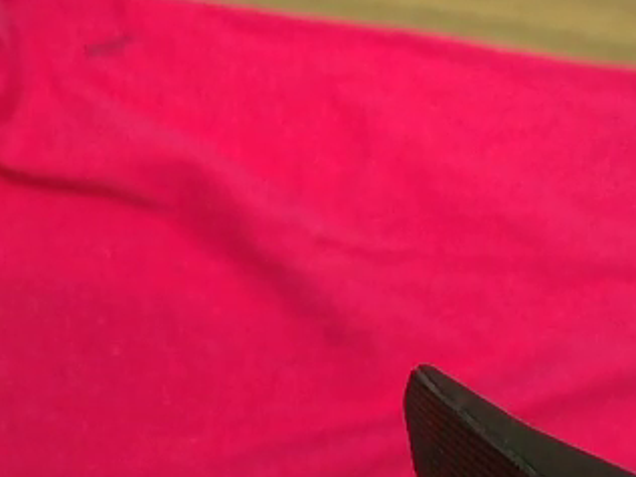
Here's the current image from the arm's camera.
What's the distance from my viewpoint to the point at (x=242, y=379)?
=> 281 mm
what depth is the point at (x=484, y=176) at
=> 347 mm
Estimate the distance from the camera to the point at (x=467, y=155).
=> 348 mm
Is the point at (x=53, y=5) less than 560 mm away from where the picture was taken? Return a boolean.
=> True
Measure the point at (x=467, y=155) to the point at (x=97, y=135), straight line.
=> 156 mm
